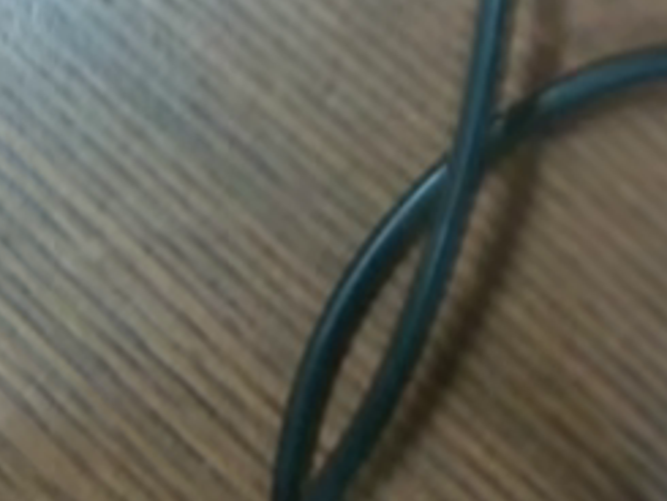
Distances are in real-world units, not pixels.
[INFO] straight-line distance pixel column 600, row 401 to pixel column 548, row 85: 3.6 centimetres
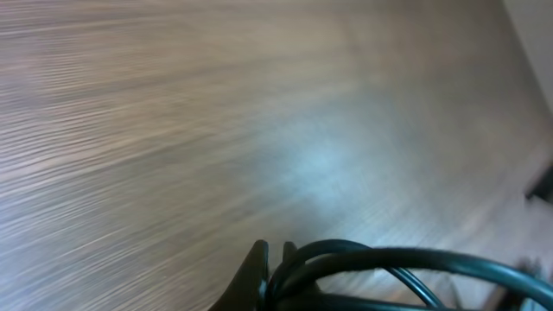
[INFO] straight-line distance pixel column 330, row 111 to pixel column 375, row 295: 20.0 centimetres
